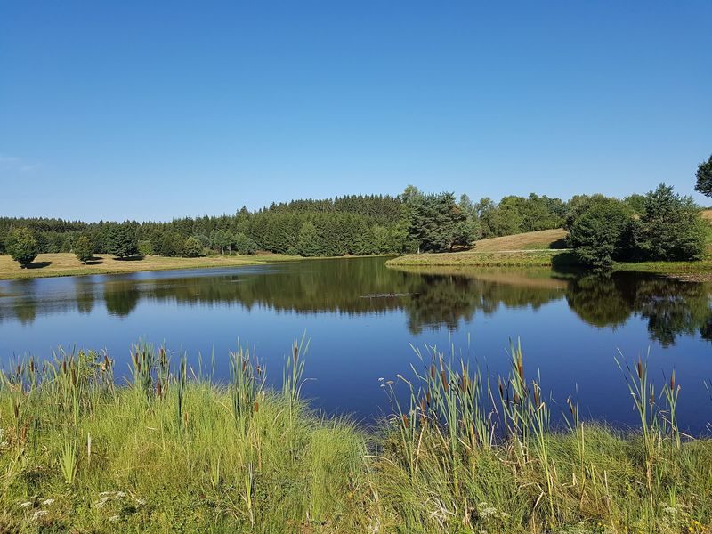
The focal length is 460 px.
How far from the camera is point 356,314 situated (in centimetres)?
2458

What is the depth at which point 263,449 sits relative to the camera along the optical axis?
6.41m

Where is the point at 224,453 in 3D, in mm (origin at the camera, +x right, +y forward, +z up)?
(-1765, 6238, -2507)

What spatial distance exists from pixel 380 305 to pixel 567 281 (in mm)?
18607

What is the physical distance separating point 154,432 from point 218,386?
359 centimetres

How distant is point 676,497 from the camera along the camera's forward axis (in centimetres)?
504

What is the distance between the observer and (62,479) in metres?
5.60

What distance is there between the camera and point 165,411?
284 inches

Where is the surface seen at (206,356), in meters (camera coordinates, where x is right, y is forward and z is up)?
(-5.22, 16.16, -3.11)

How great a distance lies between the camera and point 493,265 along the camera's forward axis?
5731cm

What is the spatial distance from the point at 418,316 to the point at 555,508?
1783 centimetres

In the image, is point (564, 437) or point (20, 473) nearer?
point (20, 473)

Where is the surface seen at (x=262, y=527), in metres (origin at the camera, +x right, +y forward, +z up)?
(-0.94, 4.69, -2.63)

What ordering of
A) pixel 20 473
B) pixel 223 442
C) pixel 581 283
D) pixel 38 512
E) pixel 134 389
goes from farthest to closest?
pixel 581 283 > pixel 134 389 > pixel 223 442 > pixel 20 473 > pixel 38 512

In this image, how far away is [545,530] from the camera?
4.55 meters

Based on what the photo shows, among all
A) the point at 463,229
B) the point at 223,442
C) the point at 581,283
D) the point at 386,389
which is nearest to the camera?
the point at 223,442

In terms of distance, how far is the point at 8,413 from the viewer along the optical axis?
24.4 ft

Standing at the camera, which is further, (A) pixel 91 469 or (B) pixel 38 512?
(A) pixel 91 469

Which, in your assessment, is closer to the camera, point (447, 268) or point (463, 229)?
point (447, 268)

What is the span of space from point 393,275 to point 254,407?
147 ft

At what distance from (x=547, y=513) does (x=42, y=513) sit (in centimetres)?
515

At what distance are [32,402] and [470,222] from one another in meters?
67.8

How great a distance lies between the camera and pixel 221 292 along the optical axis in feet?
126
